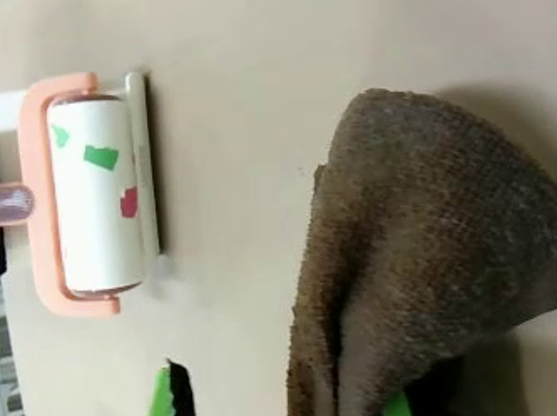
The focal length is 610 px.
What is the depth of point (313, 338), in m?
0.14
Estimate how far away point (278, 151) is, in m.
0.26
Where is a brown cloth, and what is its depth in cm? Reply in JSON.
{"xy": [444, 243], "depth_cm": 12.1}
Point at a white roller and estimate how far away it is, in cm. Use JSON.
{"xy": [97, 197], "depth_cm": 31.9}
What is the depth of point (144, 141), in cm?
34.1
